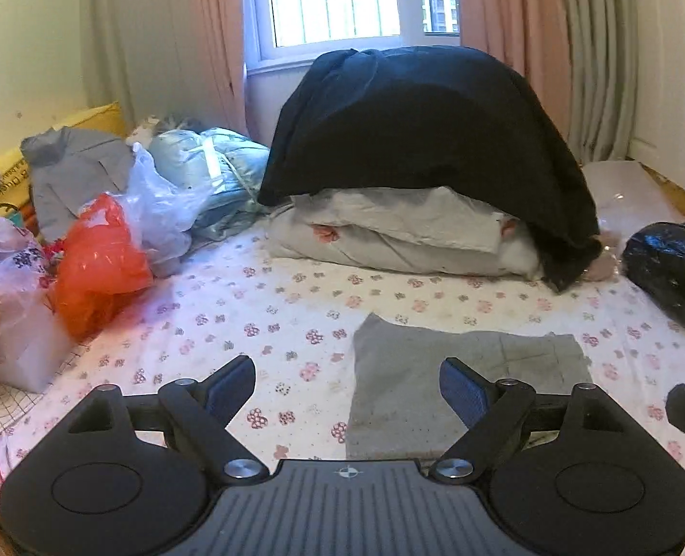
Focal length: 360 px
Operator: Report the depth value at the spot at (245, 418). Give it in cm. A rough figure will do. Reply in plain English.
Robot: That's 43 centimeters.
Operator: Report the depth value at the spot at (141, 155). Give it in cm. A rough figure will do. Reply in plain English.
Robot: That's 75 centimeters.
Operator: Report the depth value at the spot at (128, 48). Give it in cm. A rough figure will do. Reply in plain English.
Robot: That's 114 centimeters.
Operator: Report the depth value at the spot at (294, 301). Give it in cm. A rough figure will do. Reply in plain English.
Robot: That's 64 centimeters.
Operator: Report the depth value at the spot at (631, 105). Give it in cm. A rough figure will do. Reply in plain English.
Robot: That's 89 centimeters.
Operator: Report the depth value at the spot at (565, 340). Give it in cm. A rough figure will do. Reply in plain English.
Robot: That's 40 centimeters.
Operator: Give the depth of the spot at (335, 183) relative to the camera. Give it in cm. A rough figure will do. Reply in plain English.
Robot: 65 centimeters from the camera.
